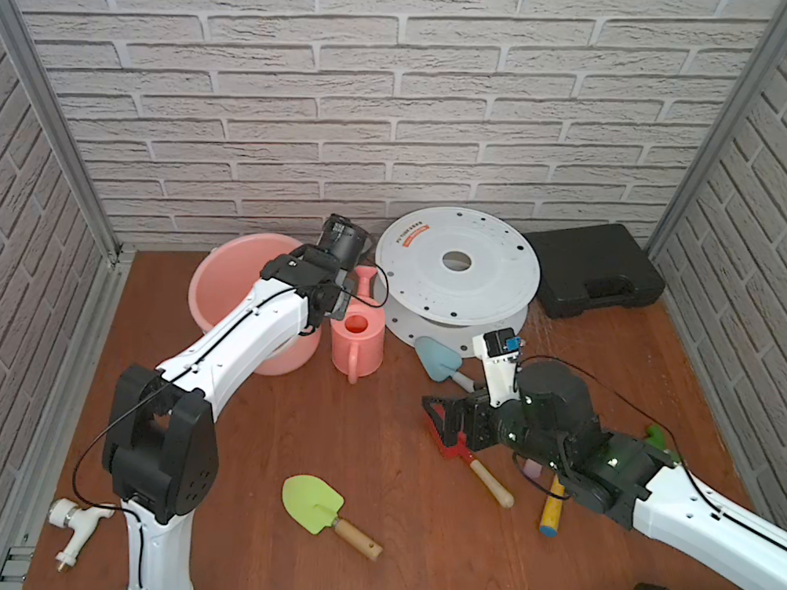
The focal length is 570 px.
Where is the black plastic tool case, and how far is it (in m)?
(587, 267), 1.110 m
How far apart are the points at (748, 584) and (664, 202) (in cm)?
87.5
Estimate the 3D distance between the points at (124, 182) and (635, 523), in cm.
104.5
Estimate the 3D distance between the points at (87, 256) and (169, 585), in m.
0.787
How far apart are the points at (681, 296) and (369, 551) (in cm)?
83.1
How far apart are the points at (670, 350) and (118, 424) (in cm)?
98.9
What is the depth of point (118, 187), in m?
1.148
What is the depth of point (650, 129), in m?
1.041
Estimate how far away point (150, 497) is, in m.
0.521
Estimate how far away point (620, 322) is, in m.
1.116
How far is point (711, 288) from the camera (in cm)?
106.6
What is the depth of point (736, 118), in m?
0.983
